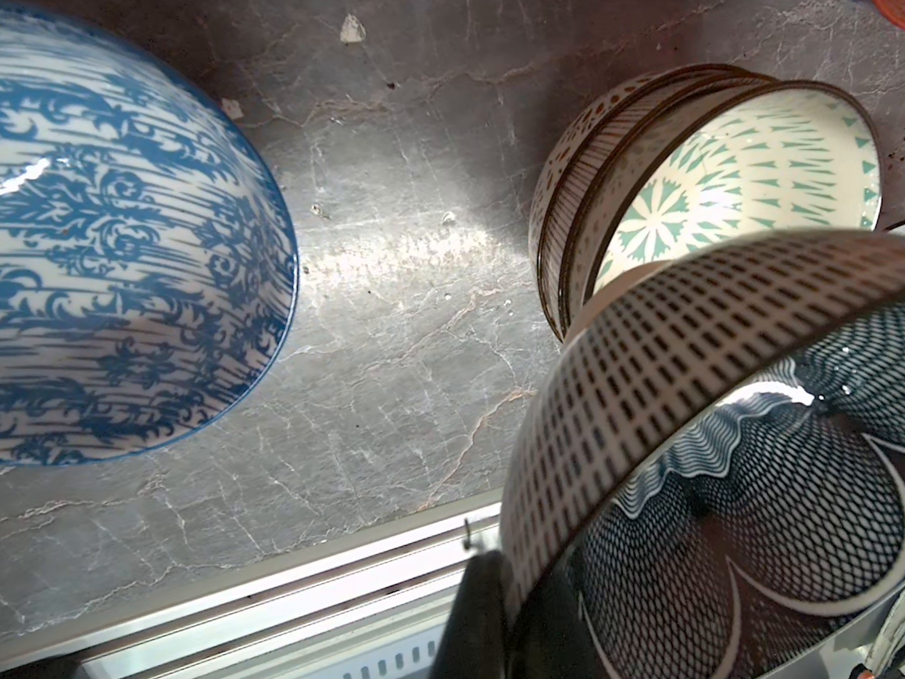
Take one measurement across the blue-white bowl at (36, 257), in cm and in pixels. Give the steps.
Physical size ≈ 11.6 cm
Edges: (32, 8), (32, 462)
Apparent size = 462 - 8 = 454 px
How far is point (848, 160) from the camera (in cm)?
17.4
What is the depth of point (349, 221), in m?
0.21
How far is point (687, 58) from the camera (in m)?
0.23
